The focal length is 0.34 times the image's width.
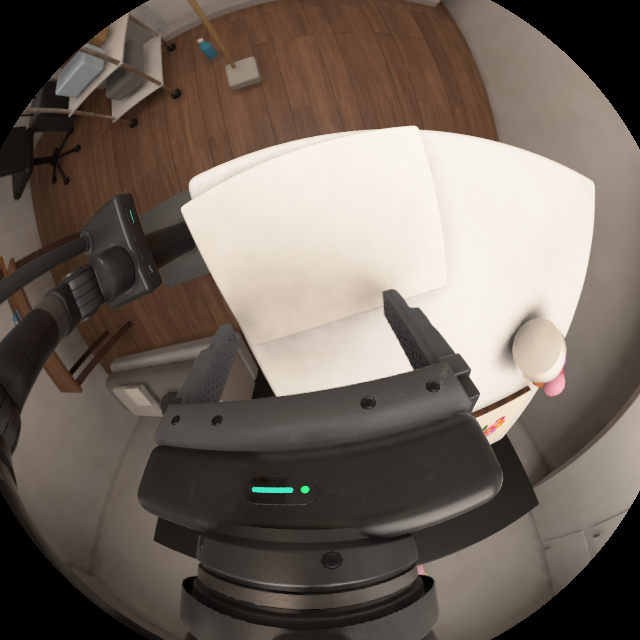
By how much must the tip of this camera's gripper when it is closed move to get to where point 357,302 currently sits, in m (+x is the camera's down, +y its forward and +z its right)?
(-0.014, 0.022, 0.040)

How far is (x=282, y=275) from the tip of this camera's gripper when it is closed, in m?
0.04

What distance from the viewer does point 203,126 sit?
807 millimetres

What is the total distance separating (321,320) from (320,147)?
5.30 inches

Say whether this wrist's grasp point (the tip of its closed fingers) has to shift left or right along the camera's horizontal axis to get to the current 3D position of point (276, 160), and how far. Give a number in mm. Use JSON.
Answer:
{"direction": "left", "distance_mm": 19}

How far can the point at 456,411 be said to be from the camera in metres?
0.05

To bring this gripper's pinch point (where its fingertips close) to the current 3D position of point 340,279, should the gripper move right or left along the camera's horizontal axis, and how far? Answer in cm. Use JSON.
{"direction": "right", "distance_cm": 2.5}

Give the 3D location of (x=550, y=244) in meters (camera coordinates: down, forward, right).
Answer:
(-0.100, 0.160, 0.306)

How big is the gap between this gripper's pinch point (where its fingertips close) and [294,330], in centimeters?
3.7

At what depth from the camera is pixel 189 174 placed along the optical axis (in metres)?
0.96

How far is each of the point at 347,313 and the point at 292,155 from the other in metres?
0.13

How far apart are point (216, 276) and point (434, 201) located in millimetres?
180

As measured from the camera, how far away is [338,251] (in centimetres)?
15.4

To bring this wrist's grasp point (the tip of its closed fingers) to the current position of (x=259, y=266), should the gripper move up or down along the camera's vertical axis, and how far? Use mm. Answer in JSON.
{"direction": "up", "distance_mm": 39}

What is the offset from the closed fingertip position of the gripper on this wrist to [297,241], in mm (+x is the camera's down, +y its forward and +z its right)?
(-55, -6, -6)

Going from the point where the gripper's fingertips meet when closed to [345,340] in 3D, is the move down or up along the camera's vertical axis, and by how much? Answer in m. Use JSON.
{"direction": "down", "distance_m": 0.021}

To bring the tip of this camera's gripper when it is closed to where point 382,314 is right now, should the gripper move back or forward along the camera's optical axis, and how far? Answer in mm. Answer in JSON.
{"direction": "forward", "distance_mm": 51}

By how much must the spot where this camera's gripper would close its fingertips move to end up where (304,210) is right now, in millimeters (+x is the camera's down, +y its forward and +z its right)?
(-74, -17, -1)

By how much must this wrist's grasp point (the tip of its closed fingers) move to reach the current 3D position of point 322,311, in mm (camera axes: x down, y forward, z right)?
(-6, 25, 12)

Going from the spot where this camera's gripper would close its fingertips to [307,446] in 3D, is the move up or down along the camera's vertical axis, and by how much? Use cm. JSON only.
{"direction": "down", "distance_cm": 3.5}
